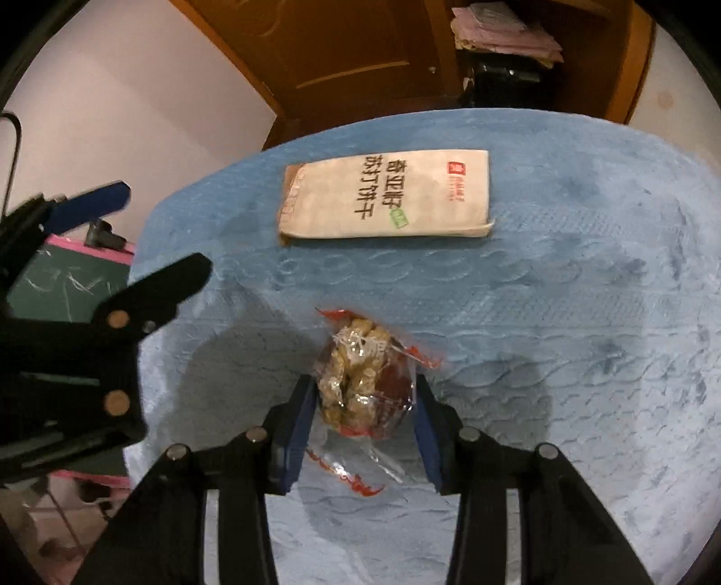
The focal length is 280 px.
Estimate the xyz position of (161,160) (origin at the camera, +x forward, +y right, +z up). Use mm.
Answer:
(642, -673, 504)

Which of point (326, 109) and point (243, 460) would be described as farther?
point (326, 109)

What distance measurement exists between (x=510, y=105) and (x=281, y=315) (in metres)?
0.849

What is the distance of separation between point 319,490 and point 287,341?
0.088 metres

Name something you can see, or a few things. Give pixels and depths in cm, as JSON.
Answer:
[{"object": "blue quilted cloth", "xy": [586, 315], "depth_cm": 10.0}]

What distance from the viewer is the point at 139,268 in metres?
0.237

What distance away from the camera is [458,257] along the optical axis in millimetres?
127

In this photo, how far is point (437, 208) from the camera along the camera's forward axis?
0.124 meters

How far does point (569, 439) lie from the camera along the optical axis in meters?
0.092

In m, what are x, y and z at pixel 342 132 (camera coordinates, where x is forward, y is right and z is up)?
(0.171, -0.014, 0.130)

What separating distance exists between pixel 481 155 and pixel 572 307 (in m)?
0.093

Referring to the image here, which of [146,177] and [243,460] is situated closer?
[243,460]

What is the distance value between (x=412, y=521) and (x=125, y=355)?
0.144 metres

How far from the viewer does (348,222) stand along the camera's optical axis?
0.458ft

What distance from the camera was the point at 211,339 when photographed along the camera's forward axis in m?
0.173

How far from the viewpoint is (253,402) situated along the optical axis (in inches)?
6.00

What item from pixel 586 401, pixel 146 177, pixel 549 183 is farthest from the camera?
pixel 146 177

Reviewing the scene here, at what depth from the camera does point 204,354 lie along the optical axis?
0.174 meters
